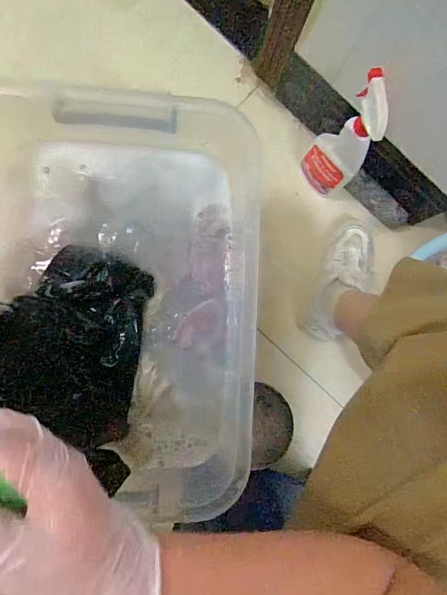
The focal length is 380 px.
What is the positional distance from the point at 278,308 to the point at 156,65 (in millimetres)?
562

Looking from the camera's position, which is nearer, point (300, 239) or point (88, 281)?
point (88, 281)

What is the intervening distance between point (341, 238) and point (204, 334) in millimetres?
356

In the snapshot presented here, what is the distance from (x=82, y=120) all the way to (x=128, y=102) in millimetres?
64

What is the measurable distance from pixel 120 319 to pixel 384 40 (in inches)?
22.73

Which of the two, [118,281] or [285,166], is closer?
[118,281]

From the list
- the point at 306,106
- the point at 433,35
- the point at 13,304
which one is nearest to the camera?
the point at 13,304

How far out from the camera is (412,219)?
0.748 m

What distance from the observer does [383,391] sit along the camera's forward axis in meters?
0.395

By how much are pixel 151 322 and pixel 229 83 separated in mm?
546

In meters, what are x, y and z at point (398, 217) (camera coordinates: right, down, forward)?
(0.347, -0.158, 0.758)

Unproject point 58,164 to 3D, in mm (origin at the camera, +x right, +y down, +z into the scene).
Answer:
(-221, -178, 512)

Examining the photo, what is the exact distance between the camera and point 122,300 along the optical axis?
516 millimetres

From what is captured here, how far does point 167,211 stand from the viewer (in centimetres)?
52.8

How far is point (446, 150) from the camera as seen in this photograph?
2.084 ft

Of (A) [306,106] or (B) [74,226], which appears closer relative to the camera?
(B) [74,226]

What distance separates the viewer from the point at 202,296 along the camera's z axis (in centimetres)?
52.4

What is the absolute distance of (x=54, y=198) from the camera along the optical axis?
514 millimetres

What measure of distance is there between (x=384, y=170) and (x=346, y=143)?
0.423 feet

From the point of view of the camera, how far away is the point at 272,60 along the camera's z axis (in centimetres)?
73.3

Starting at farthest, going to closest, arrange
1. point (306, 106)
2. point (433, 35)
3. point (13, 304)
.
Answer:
point (306, 106) > point (433, 35) > point (13, 304)

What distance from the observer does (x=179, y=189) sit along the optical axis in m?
0.529

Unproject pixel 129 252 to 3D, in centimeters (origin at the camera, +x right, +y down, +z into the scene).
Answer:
(-12.8, -6.1, 52.1)
